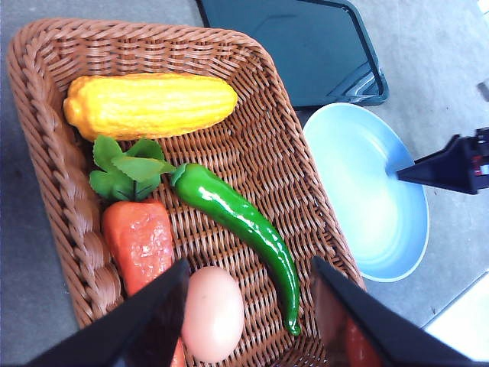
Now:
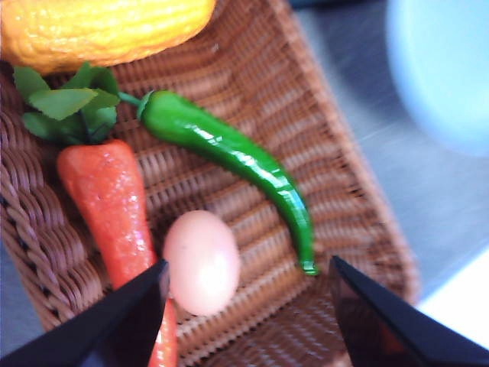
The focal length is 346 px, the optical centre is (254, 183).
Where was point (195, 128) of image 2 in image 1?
[216, 196]
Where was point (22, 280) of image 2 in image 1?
[78, 313]
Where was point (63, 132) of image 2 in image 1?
[115, 189]
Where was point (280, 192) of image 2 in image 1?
[276, 257]
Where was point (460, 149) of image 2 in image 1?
[407, 236]
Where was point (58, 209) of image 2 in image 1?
[101, 253]
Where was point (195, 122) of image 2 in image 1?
[217, 192]
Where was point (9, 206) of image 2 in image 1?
[77, 247]
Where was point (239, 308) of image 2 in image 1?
[231, 361]
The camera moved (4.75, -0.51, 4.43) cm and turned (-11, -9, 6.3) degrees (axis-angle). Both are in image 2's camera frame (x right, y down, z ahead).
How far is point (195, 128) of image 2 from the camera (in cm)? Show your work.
Match in image 1: (216, 196)
Lens distortion: small
Without the rotation = (216, 196) rotated by (11, 9, -6.3) degrees = (268, 130)
Parallax in x = 268 - 195 = 73 px
Pixels from centre = 268 - 254 = 14 px
Depth = (focal length * move right - pixels from centre * move ahead) / parallax = (346 * 4.75 - 14 * 4.43) / 73 = (1643.5 - 62.02) / 73 = 1581.48 / 73 = 21.7 cm
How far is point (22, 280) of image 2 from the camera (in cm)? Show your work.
Match in image 1: (78, 313)
Lens distortion: small
Without the rotation = (78, 313) rotated by (11, 9, -6.3) degrees = (159, 250)
Parallax in x = 159 - 22 = 137 px
Pixels from centre = 159 - 254 = -95 px
Depth = (focal length * move right - pixels from centre * move ahead) / parallax = (346 * 4.75 - (-95) * 4.43) / 137 = (1643.5 - (-420.85)) / 137 = 2064.35 / 137 = 15.1 cm
